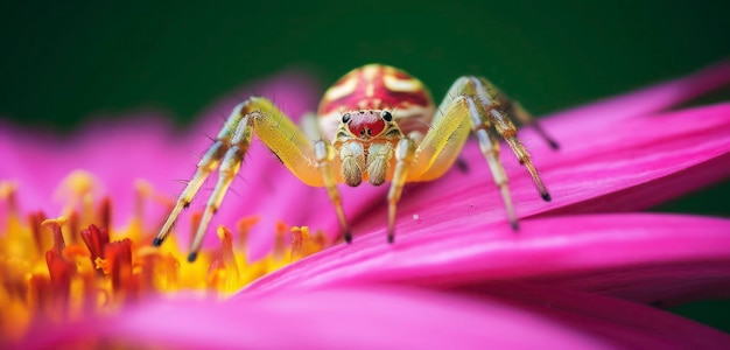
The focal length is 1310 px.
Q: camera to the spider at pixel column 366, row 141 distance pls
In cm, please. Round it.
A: 6 cm
